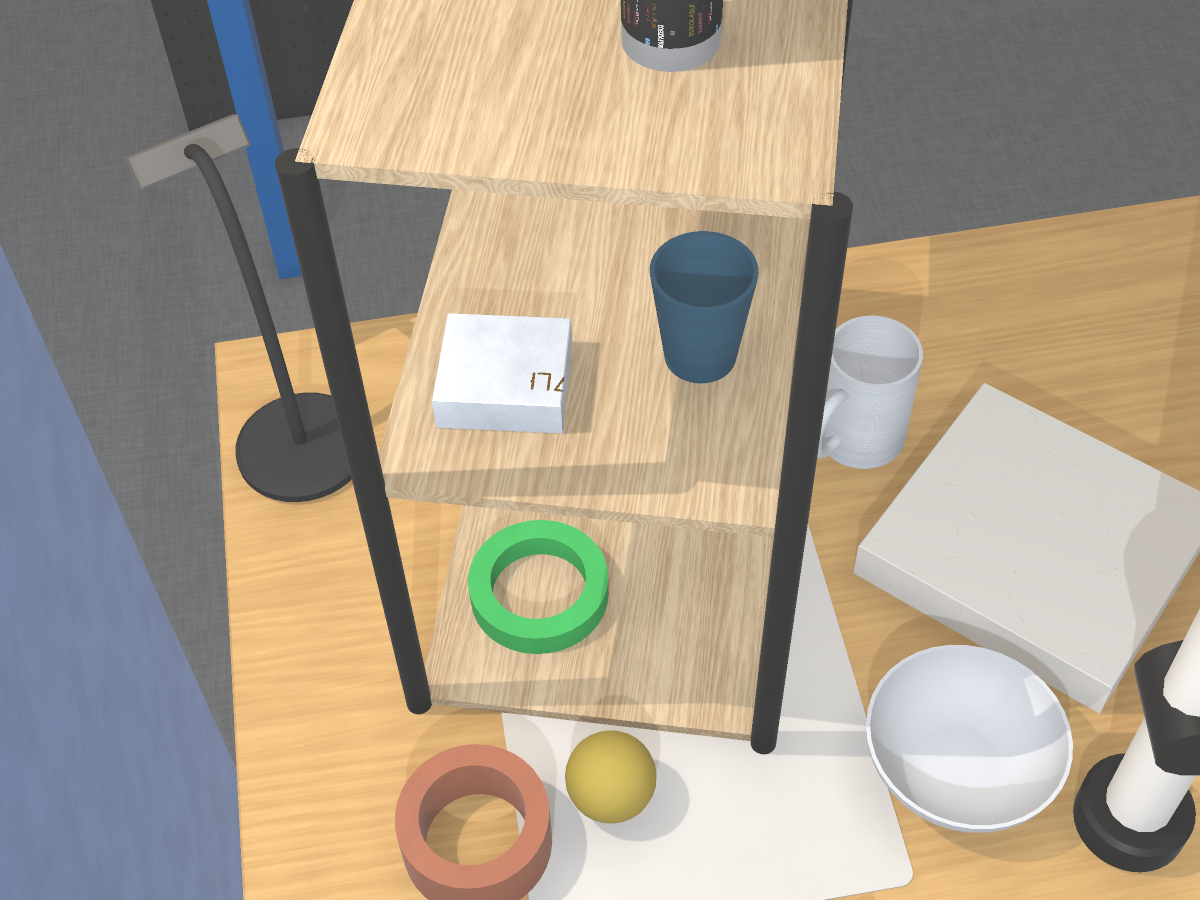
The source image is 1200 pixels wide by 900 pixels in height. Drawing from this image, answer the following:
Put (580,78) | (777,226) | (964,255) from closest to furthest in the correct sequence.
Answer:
1. (580,78)
2. (777,226)
3. (964,255)

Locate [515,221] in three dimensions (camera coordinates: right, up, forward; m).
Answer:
(-0.061, 0.165, 1.165)

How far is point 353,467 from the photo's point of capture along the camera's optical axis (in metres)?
0.994

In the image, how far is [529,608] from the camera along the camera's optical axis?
1290 mm

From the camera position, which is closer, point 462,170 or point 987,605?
point 462,170

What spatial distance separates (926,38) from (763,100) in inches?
98.78

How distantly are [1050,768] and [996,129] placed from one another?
2.064m

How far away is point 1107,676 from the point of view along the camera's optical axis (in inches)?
47.58

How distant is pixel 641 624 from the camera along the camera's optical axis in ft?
4.196

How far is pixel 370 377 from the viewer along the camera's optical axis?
1.455 m

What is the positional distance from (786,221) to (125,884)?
2.733ft

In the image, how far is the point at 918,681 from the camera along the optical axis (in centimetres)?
122.7

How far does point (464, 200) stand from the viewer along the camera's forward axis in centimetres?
117.9

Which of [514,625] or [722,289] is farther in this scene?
[514,625]

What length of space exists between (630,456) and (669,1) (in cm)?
32.4

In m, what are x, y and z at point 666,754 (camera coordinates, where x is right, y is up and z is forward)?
(0.050, -0.231, 1.221)

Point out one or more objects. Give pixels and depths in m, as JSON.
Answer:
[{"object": "cup", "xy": [702, 283], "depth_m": 1.066}, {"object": "mug", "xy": [867, 409], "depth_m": 1.317}]

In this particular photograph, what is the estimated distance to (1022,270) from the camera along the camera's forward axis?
4.977ft
